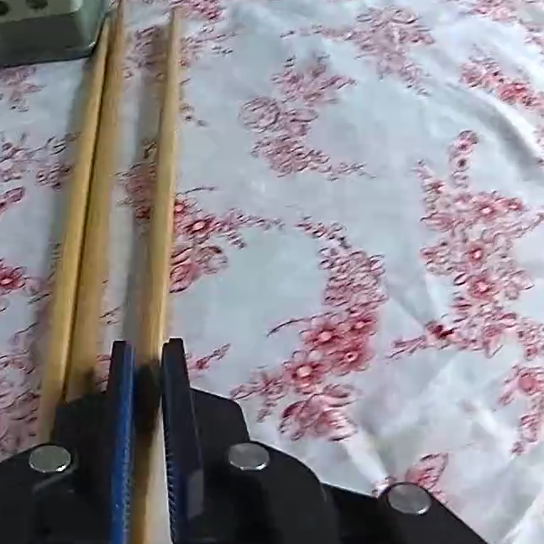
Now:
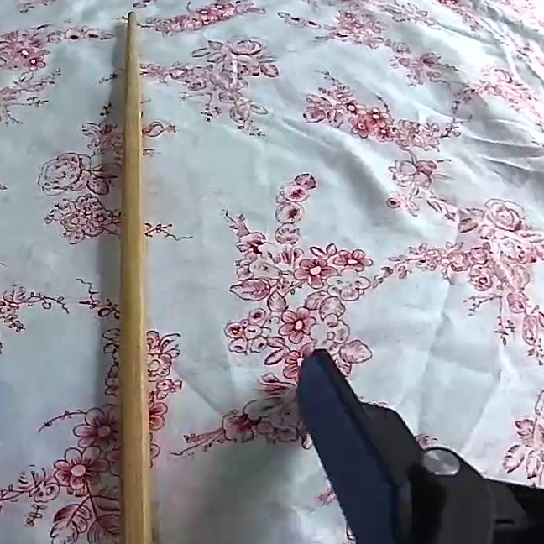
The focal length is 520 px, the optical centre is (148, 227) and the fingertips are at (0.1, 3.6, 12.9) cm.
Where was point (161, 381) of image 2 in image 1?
[372, 294]
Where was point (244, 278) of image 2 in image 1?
[431, 212]
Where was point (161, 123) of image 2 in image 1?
[342, 77]
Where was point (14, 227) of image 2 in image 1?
[223, 159]
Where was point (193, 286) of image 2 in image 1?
[389, 217]
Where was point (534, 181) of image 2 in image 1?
out of view
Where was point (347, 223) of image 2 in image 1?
[506, 175]
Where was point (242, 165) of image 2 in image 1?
[415, 119]
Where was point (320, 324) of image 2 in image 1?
[493, 255]
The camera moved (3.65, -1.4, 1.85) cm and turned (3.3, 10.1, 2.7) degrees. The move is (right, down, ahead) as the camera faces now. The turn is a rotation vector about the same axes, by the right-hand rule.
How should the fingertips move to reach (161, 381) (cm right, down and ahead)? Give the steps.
Same point in image 1: (372, 294)
Lens distortion: too large to triangulate
Depth by eye ≈ 12.7 cm
Right of the camera = (x - centre x) * depth / focal length = (161 - 148) * 12.7 / 520 = 0.3 cm
Down from the camera = (y - centre y) * depth / focal length = (381 - 227) * 12.7 / 520 = 3.8 cm
Offset = (right, down, depth) - fingertips = (0.3, 3.8, 12.7) - (0.1, 3.6, 12.9) = (0.2, 0.2, -0.2) cm
Would the fingertips close on that exact spot? yes
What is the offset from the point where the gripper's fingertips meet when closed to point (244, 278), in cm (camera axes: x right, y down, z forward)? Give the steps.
Same point in image 1: (431, 212)
Lens distortion: too large to triangulate
Depth by eye ≈ 14.7 cm
Right of the camera = (x - centre x) * depth / focal length = (244 - 148) * 14.7 / 520 = 2.7 cm
Down from the camera = (y - centre y) * depth / focal length = (278 - 227) * 14.7 / 520 = 1.4 cm
Offset = (right, down, depth) - fingertips = (2.7, 1.4, 14.7) - (0.1, 3.6, 12.9) = (2.6, -2.2, 1.8) cm
Would the fingertips close on that exact spot? no
